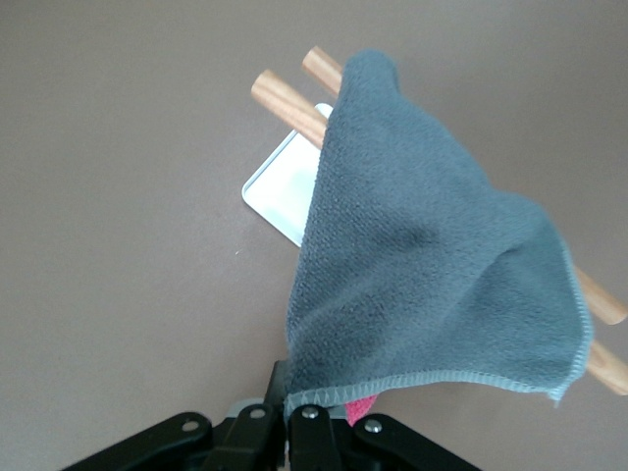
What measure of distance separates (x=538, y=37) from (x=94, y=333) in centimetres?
44.2

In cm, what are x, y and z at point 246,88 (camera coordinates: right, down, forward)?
(-5.6, -12.1, 30.4)

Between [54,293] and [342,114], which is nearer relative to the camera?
[342,114]

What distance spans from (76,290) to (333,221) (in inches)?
9.00

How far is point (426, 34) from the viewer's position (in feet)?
1.067

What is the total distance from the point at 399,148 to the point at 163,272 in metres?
0.206

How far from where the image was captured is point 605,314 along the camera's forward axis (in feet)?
0.555

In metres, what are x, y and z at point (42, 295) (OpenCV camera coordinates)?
(-0.199, 0.041, 0.274)

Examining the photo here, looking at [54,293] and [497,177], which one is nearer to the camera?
[54,293]

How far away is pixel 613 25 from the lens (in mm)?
346

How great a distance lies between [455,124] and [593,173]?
5.17 inches

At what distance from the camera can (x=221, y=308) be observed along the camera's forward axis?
11.27 inches

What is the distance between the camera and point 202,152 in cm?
29.6

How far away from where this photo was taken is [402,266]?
14.5cm

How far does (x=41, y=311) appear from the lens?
0.273 meters

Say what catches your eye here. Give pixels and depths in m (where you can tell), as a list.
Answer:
- rods (284, 98): 0.164 m
- pink reverse (361, 409)
- towel (421, 264): 0.144 m

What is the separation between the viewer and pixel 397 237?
14.8 centimetres

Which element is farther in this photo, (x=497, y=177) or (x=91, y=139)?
(x=497, y=177)
